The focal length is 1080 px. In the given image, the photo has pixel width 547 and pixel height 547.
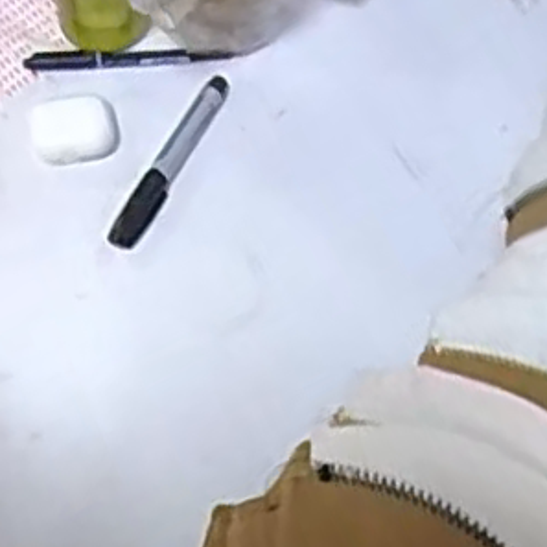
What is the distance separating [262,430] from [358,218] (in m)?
0.149

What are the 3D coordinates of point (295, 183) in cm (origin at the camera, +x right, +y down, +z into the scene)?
(1.4, -5.9, 70.9)

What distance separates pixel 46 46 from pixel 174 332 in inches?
9.27

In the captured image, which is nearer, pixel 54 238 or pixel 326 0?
pixel 54 238

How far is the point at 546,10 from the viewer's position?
79.3cm

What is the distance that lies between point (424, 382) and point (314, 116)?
0.334 m

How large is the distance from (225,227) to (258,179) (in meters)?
0.041

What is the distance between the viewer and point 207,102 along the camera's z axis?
728mm

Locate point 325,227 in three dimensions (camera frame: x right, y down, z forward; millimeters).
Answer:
(33, -30, 693)

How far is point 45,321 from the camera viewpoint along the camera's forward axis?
663mm

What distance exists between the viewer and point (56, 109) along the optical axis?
0.722 m

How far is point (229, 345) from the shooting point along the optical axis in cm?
66.0

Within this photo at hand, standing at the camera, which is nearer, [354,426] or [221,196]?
[354,426]

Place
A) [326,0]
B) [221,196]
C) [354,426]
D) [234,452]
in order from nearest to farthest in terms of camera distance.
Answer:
1. [354,426]
2. [234,452]
3. [221,196]
4. [326,0]

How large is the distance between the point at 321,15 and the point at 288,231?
0.181 meters

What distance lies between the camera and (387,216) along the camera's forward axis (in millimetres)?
697

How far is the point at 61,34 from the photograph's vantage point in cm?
75.1

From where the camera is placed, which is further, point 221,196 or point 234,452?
point 221,196

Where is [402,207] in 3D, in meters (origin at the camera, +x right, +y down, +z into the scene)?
(0.083, -0.043, 0.701)

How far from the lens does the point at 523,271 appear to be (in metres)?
0.491

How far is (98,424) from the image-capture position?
2.102ft

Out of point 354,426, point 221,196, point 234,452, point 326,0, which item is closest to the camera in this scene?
point 354,426

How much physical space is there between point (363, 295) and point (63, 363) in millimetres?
186
